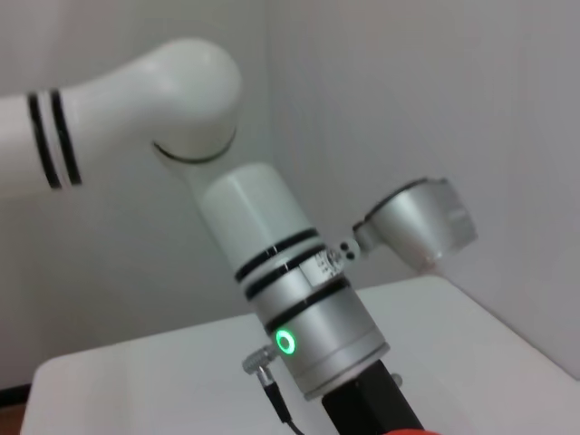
the surface at [165, 26] distance to camera: 1331 mm.
lens-to-surface at [44, 256] distance: 1529 mm.
depth to the surface at [80, 362]: 722 mm.
the surface at [243, 372] camera range: 674 mm.
the surface at [454, 389] distance from lens: 620 mm.
the surface at [7, 43] z-depth: 1287 mm.
